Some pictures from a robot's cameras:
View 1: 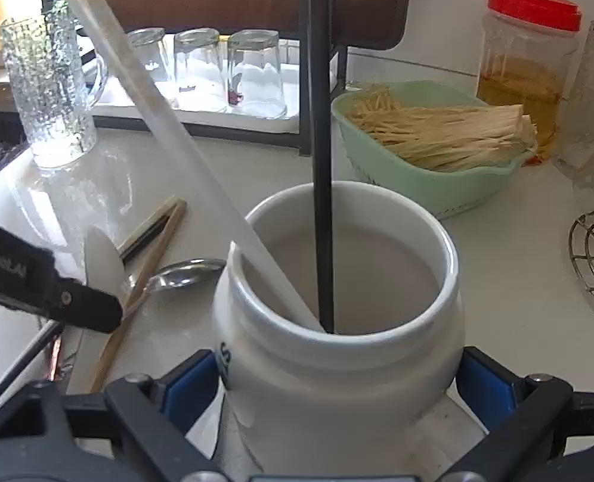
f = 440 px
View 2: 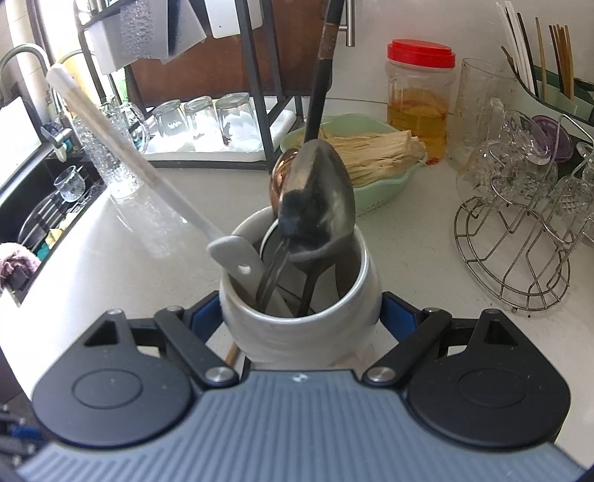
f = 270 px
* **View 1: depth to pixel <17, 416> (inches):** 2.8
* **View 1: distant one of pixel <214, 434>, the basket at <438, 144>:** basket at <438, 144>
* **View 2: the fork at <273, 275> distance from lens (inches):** 4.0
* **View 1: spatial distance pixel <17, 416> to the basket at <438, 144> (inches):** 11.5
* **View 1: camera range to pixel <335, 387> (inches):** 3.9
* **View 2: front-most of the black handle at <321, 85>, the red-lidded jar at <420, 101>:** black handle
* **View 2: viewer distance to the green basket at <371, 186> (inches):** 9.4
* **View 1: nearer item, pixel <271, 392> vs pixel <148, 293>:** pixel <271, 392>
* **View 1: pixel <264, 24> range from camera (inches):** 16.2
